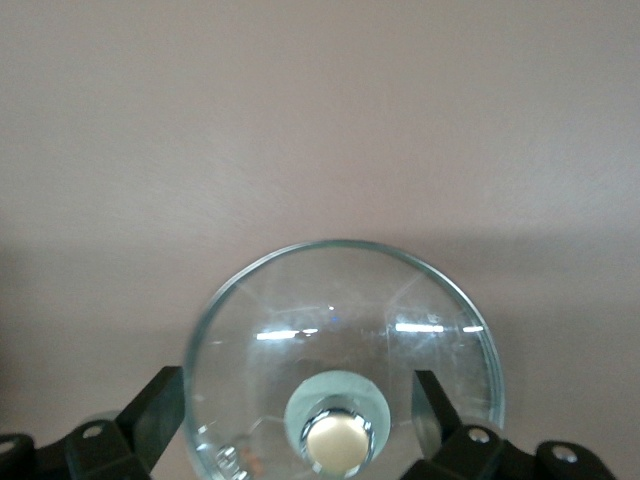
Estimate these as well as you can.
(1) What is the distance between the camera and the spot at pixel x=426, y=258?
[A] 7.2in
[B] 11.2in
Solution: B
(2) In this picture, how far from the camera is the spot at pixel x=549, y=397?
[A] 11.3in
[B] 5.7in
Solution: A
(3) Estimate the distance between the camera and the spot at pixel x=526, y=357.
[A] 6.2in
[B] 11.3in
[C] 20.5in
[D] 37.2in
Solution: B
